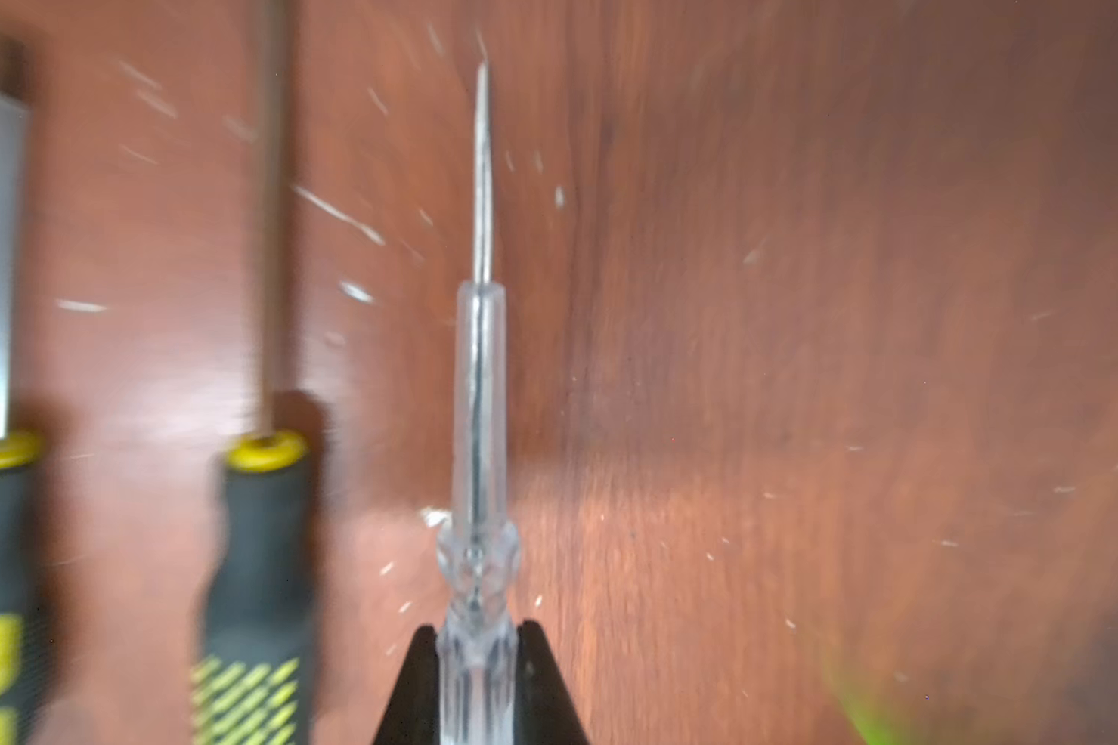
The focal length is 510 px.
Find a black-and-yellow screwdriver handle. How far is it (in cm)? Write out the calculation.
Location: (256, 642)
Edges: (202, 628), (314, 628)
Size in pixels = 314 - 202 = 112 px
Real size ~ 2.3 cm
Distance = focal length * real size / size in pixels = 510 * 2.3 / 112 = 10.5 cm
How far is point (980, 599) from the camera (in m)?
0.153
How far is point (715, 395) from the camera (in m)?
0.124
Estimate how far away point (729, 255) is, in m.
0.114
